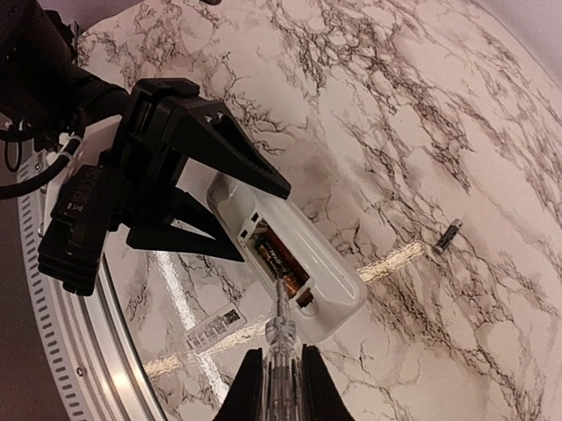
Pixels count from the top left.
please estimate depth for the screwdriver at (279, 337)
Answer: Maybe 100 mm.
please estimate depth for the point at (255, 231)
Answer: Maybe 179 mm.
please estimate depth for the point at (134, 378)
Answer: Maybe 247 mm.
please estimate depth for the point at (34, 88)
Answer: Maybe 123 mm.
